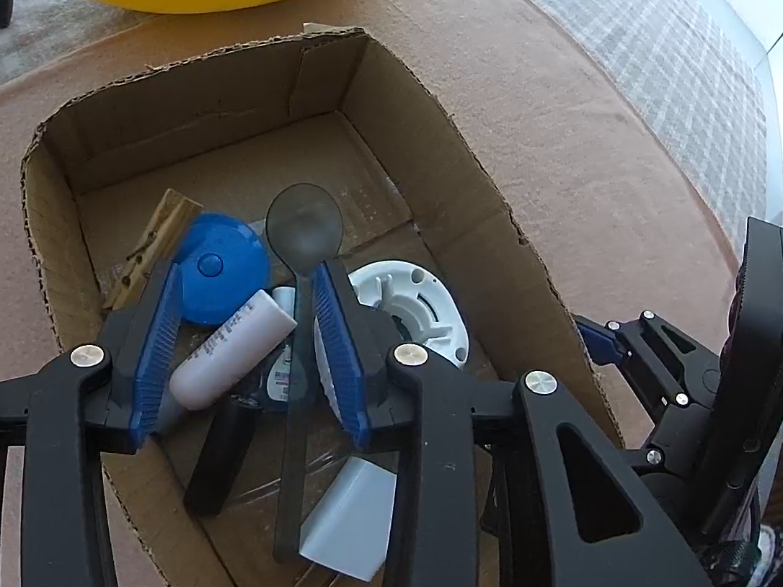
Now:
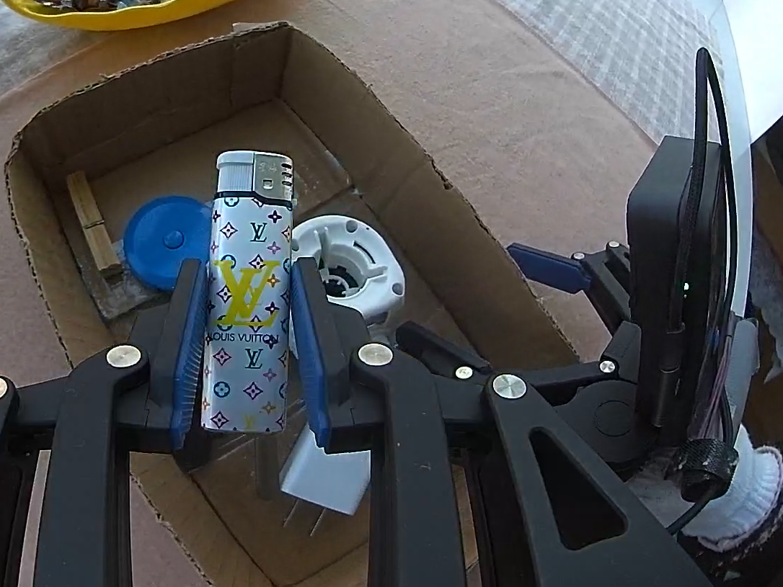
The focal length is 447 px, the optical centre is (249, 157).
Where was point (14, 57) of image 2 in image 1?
[47, 30]
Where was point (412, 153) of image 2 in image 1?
[490, 197]
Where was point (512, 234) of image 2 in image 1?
[565, 287]
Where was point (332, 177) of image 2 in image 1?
[390, 208]
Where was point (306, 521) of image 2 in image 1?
[318, 583]
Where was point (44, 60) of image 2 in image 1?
[80, 38]
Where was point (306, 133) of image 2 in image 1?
[365, 154]
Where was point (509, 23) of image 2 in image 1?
[575, 56]
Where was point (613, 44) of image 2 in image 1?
[671, 90]
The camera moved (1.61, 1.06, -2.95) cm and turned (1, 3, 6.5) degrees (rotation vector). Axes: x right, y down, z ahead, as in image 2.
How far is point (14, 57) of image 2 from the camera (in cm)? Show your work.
Match in image 1: (47, 30)
Lens distortion: too large to triangulate
Depth ≈ 30.5 cm
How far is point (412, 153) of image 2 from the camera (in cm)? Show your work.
Match in image 1: (490, 197)
Lens distortion: too large to triangulate
Depth ≈ 20.1 cm
